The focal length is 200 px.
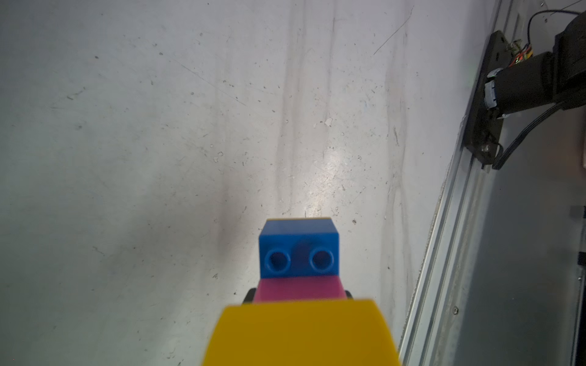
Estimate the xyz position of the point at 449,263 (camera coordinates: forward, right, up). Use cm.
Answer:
(27.3, 19.4, -9.9)

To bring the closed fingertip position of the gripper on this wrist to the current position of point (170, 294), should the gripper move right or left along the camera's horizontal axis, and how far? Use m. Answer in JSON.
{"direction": "left", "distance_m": 0.090}

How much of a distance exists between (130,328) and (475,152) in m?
0.41

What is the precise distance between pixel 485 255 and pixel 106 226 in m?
0.44

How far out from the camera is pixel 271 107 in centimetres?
17.1

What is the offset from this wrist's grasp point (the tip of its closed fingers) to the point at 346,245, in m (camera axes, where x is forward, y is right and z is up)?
(0.107, 0.043, -0.006)

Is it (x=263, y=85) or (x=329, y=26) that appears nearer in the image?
(x=263, y=85)

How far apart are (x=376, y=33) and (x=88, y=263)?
30.1cm

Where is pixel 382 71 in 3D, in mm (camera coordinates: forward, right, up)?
(224, 87, 115)

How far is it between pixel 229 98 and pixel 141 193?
8.6 centimetres

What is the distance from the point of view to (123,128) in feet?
0.42

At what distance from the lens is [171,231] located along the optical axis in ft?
0.46

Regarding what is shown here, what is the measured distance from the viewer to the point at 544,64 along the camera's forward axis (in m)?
0.25

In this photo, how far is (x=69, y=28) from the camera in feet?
0.39

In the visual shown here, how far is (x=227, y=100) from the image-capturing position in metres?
0.16

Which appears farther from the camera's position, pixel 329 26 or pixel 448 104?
pixel 448 104

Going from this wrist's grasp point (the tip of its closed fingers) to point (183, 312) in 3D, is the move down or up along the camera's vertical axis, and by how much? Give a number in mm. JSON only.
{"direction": "down", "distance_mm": 33}

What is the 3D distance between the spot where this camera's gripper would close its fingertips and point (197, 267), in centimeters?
9.1

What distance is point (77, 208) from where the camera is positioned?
120mm

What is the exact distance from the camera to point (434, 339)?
0.850 ft

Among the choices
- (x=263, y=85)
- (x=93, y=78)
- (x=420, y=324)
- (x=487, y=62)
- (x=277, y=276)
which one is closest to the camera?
(x=277, y=276)

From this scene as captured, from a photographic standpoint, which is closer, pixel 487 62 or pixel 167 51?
pixel 167 51

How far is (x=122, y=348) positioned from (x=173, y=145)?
0.12 metres

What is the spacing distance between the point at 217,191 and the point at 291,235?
0.09m

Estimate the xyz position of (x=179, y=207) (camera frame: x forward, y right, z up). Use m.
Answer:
(0.142, -0.085, -0.015)

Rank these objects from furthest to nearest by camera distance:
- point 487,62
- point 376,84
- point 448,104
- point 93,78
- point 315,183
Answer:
point 487,62, point 448,104, point 376,84, point 315,183, point 93,78

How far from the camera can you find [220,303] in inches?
6.01
